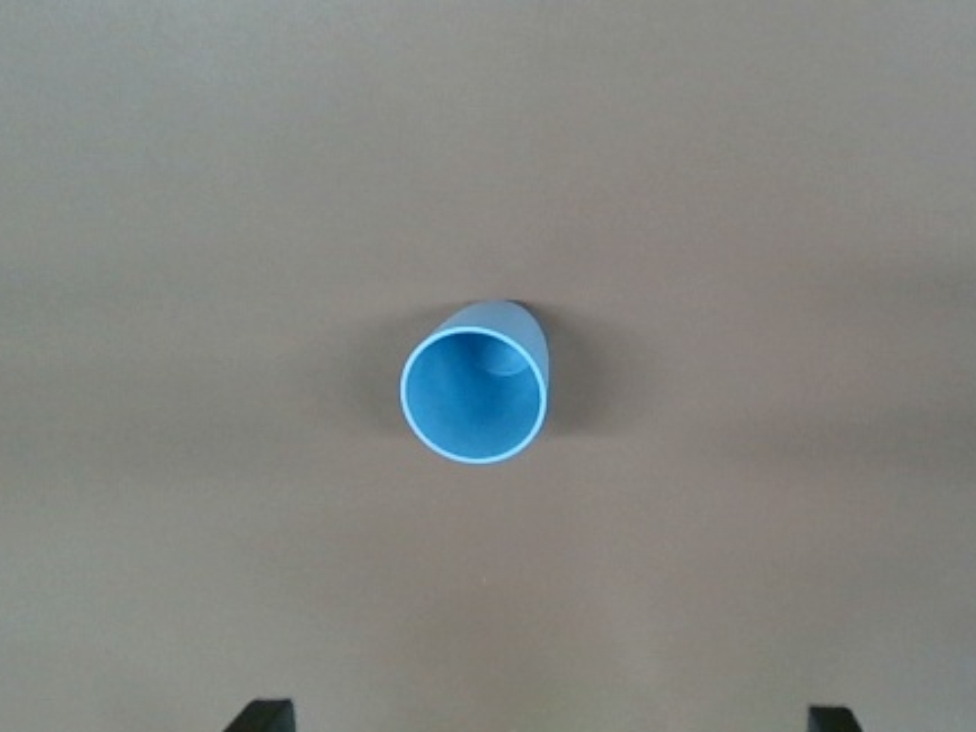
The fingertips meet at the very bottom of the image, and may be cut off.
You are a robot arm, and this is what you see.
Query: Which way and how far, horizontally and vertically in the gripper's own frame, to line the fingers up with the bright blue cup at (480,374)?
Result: Left 2.8 in and up 1.5 in.
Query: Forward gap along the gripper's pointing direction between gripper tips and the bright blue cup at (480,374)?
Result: 15.3 in.
